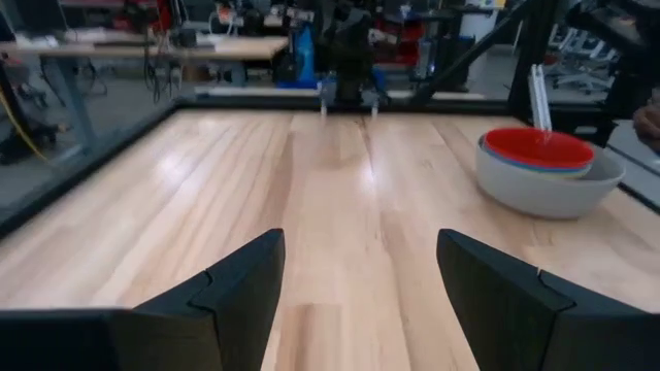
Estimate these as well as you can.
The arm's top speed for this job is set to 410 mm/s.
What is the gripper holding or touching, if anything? The gripper isn't holding or touching anything.
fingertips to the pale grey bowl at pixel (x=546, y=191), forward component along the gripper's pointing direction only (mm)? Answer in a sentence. The forward distance from the fingertips along the gripper's axis to the pale grey bowl at pixel (x=546, y=191) is 244mm.
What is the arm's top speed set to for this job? 410 mm/s
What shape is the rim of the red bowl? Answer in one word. Round
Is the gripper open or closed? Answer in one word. Open
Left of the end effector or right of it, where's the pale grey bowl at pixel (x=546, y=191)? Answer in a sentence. Relative to the gripper, the pale grey bowl at pixel (x=546, y=191) is on the right.
